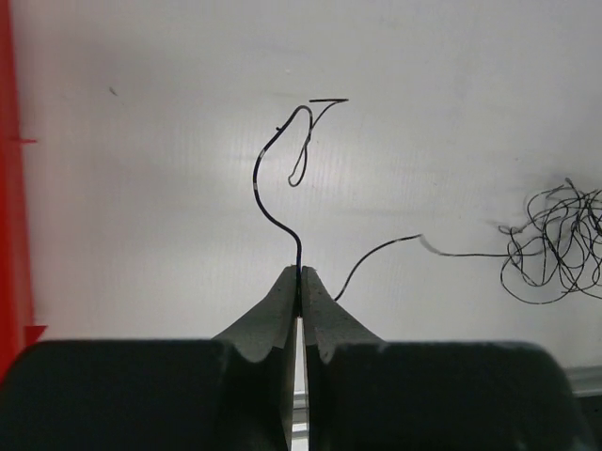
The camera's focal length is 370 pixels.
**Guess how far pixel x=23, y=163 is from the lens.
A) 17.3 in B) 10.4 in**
B

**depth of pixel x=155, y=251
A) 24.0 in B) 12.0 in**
B

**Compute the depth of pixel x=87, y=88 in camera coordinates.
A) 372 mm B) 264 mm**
B

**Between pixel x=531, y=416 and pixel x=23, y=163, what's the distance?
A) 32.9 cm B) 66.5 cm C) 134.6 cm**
A

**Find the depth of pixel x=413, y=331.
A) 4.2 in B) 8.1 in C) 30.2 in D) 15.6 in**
D

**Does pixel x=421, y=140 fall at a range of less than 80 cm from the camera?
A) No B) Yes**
B

